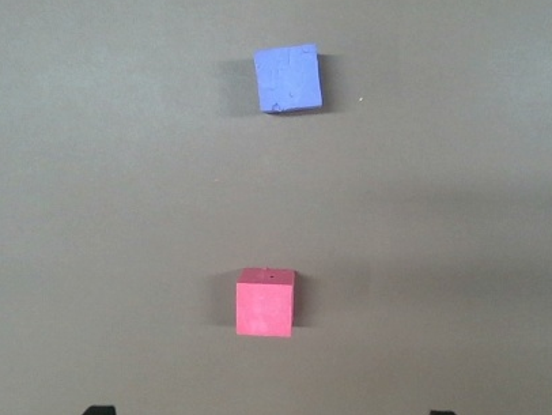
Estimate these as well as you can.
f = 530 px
Q: Depth reading at point (491, 117)? Report lengths in cm.
A: I'd estimate 57.2 centimeters.
Q: Depth reading at point (385, 150)? Report lengths in cm.
A: Point (385, 150) sits about 58.6 centimeters away.
Q: Is point (521, 181) nearer than 30 centimeters to the camera or not?
A: No
Q: How far apart, point to point, are point (89, 172) and point (367, 361)? Report lengths in cm.
A: They're about 39.3 centimeters apart.
Q: Looking at this photo, what's the depth of point (367, 361)? Report lengths in cm.
A: I'd say 62.2 centimeters.
